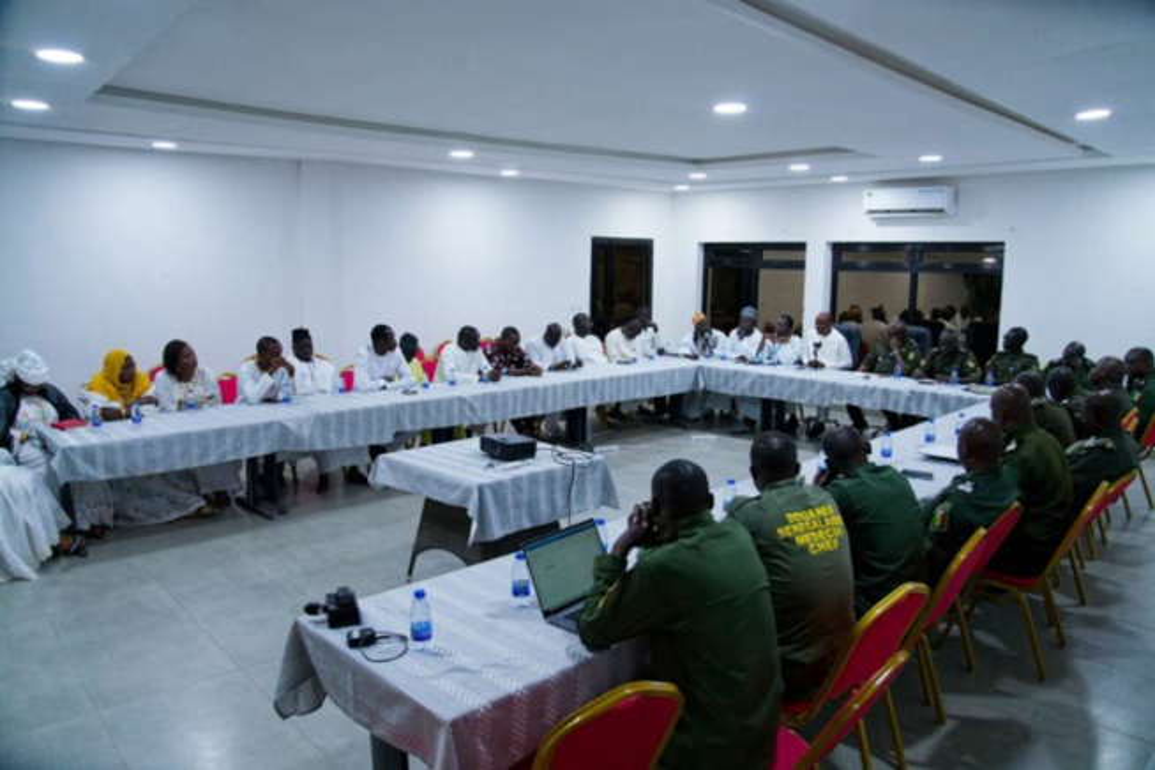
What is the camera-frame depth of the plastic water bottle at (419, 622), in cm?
228.9
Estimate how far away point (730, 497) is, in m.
3.628
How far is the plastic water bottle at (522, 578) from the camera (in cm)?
261.9
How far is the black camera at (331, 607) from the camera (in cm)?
236.3
